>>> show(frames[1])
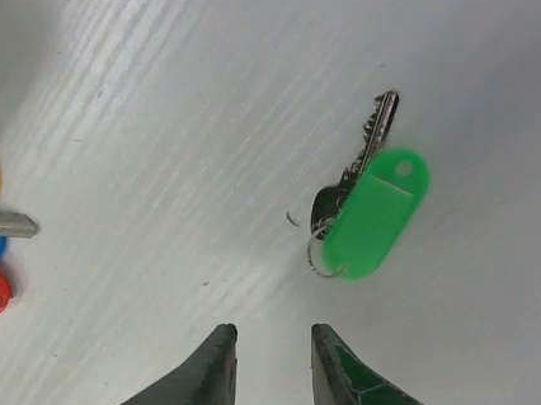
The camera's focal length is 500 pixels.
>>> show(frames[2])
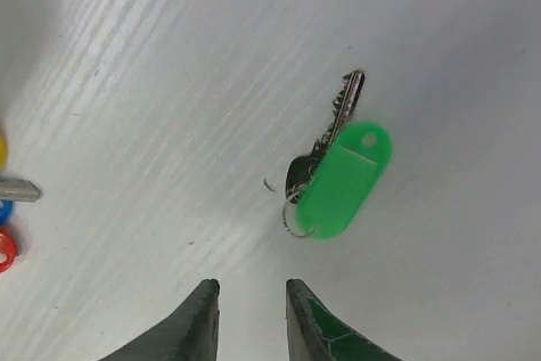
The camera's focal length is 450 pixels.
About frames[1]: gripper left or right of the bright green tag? Left
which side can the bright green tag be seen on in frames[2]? Right
